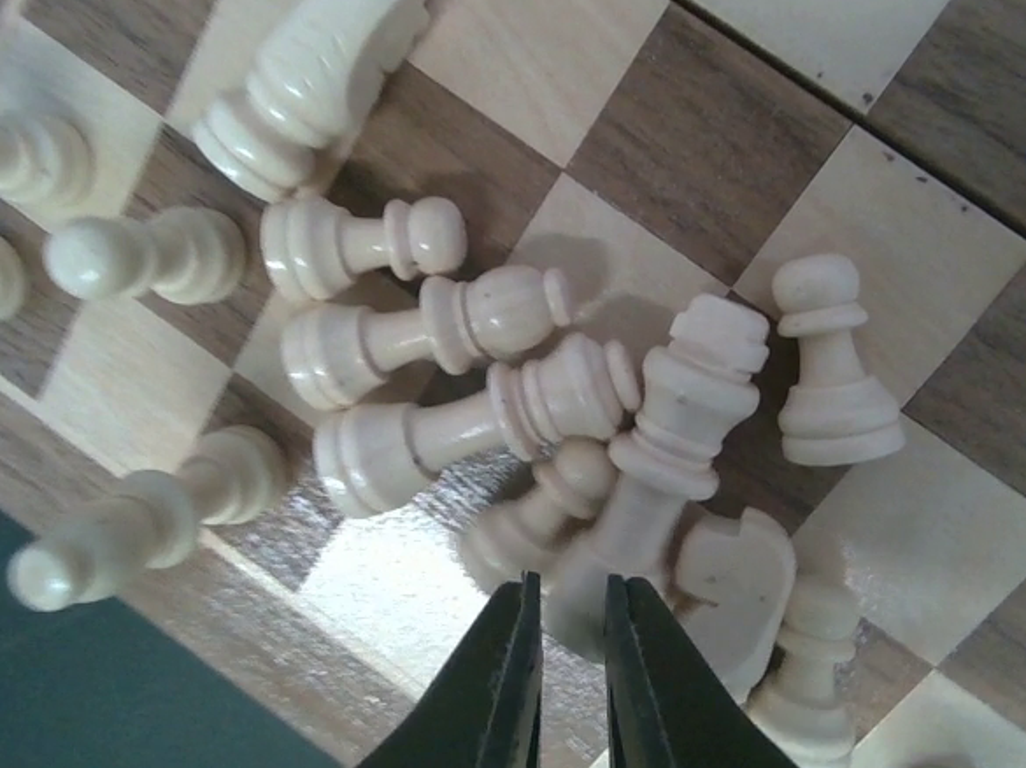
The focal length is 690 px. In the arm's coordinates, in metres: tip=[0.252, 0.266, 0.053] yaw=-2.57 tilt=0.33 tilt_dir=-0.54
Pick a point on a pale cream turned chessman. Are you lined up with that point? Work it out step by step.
Pale cream turned chessman: at (137, 530)
Going straight down, the gripper lands at: (576, 607)
Offset right in the picture ≈ -0.057 m
Offset up in the picture ≈ 0.014 m
Picture right, in the arm's axes = (cos(yaw), sin(yaw)) = (cos(-2.57), sin(-2.57)) = (-0.841, -0.541)
Picture up, in the arm's axes = (-sin(yaw), cos(yaw)) = (0.541, -0.841)
Move = offset right · picture right + offset up · picture up = -0.057 · (-0.841, -0.541) + 0.014 · (0.541, -0.841) = (0.056, 0.019) m
Goal = tip + move = (0.252, 0.266) + (0.056, 0.019) = (0.308, 0.285) m
Length of the move = √(0.056² + 0.019²) = 0.059 m
Lined up (within 0.02 m)? 0.059 ≥ 0.02, so no
